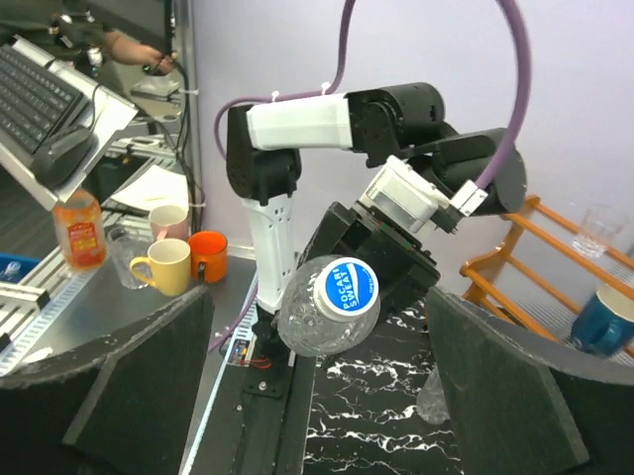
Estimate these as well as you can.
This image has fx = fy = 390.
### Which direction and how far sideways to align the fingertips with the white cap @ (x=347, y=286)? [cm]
Right by 1.4 centimeters.

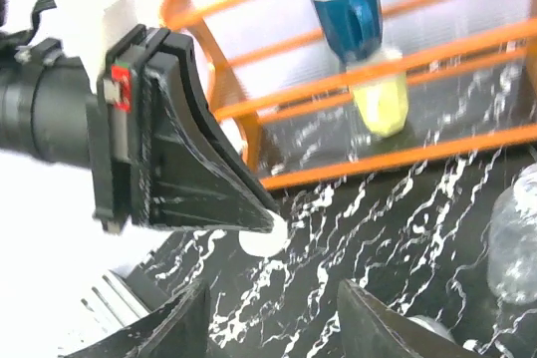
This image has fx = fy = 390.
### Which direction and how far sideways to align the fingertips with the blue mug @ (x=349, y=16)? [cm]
Right by 9.3 centimeters.

